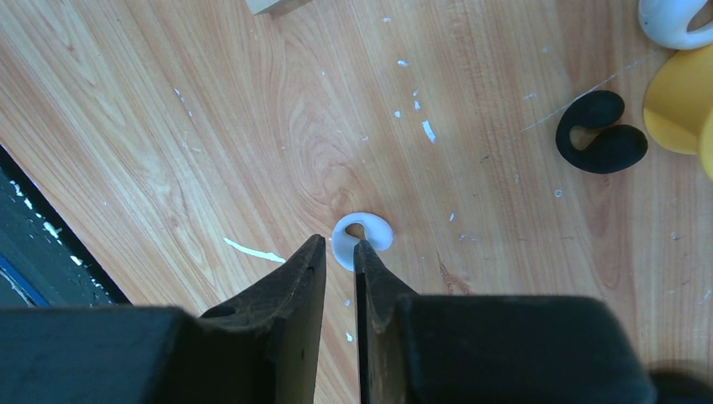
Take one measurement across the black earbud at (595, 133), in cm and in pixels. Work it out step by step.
True size ≈ 2.6 cm
Edges: (575, 101), (619, 170)
Size in pixels = √((619 - 575)² + (170 - 101)²) = 82 px
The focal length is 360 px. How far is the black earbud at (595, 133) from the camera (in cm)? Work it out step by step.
Depth = focal length × true size / size in pixels = 360 × 2.6 / 82 = 11.4 cm
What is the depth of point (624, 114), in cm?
11.6
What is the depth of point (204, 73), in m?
0.142
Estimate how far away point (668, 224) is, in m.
0.131
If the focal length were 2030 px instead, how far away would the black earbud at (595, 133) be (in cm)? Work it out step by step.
Depth = focal length × true size / size in pixels = 2030 × 2.6 / 82 = 64.4 cm
